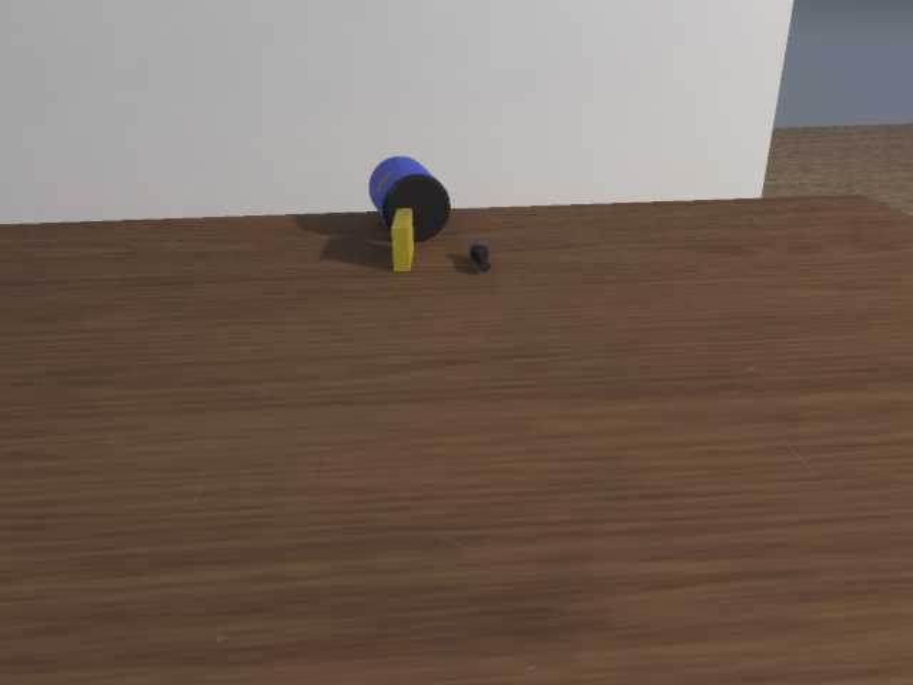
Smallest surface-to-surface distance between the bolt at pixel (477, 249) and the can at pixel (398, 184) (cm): 7
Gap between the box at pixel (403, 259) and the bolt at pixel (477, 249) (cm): 6
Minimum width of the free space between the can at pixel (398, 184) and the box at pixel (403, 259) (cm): 2
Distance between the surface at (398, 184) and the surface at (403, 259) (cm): 10
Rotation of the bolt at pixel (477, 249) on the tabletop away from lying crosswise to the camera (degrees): 84
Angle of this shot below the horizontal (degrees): 25
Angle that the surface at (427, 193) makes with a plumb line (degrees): 0
